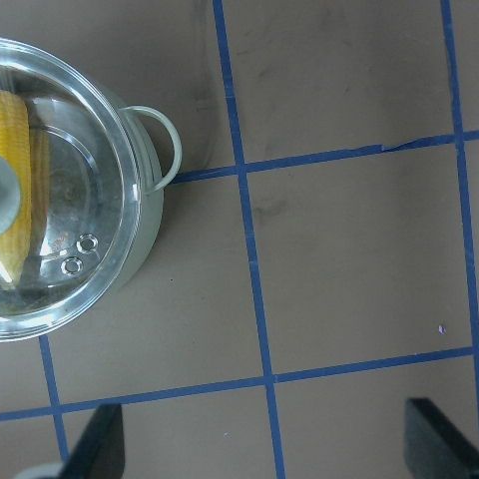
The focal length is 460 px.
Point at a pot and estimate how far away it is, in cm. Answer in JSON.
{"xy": [74, 181], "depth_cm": 41.6}
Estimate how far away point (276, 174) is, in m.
0.50
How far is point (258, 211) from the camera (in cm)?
50.1
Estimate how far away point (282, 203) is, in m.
0.50
